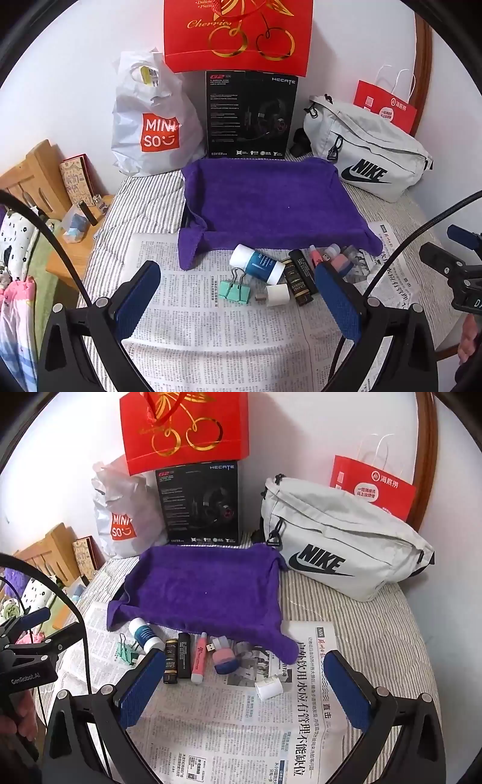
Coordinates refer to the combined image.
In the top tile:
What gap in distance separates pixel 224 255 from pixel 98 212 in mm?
562

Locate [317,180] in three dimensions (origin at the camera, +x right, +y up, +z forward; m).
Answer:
(0.191, 0.070, 0.415)

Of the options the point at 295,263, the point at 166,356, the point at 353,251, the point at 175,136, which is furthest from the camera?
the point at 175,136

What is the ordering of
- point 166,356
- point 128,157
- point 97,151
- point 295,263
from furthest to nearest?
point 97,151
point 128,157
point 295,263
point 166,356

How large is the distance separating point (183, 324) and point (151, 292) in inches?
6.19

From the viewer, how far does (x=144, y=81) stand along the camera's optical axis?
0.233m

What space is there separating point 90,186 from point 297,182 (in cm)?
74.0

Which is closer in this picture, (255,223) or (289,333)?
(289,333)

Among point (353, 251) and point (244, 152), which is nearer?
point (353, 251)

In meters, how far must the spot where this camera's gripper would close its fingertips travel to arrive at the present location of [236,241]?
0.147

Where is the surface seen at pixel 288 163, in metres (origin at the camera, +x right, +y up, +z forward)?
(0.119, 0.108, 0.414)

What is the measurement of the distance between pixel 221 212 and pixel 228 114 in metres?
0.233

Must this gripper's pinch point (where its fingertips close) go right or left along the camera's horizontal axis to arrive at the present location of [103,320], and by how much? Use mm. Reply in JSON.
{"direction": "left", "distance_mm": 54}

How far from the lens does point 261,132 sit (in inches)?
16.93

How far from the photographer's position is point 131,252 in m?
0.274

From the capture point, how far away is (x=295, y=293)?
0.769ft

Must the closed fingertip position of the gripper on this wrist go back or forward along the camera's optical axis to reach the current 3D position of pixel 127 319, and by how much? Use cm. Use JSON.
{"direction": "back", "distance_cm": 6.8}

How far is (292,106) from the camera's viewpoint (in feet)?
1.246

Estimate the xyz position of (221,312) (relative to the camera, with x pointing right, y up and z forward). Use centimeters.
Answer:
(-2.2, -13.9, 22.2)

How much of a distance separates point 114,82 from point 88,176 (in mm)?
375

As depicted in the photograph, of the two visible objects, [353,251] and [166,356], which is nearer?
[166,356]

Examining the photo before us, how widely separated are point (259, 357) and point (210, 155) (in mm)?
449

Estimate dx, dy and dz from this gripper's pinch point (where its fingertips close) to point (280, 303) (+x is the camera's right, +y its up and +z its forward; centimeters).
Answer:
(5.6, -8.9, 8.5)

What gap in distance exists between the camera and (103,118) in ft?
1.424

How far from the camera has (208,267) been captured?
27.0 cm

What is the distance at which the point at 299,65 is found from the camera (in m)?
0.292

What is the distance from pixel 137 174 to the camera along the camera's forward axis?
0.411 m
